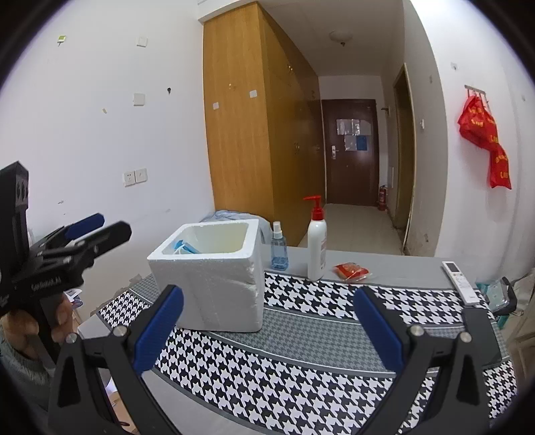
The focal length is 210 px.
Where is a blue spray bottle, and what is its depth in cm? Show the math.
Pixel: (279, 247)
Edge pixels: (279, 221), (279, 270)
Span in pixels = 270 - 221 = 49 px
Real span ≈ 13.3 cm
Distance = focal length · real span / span in pixels = 210 · 13.3 / 49 = 57.0 cm
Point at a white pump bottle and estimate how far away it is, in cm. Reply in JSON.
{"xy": [316, 247], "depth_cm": 44.6}
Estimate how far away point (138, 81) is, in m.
0.893
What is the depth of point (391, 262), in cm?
50.3
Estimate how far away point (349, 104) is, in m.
3.080
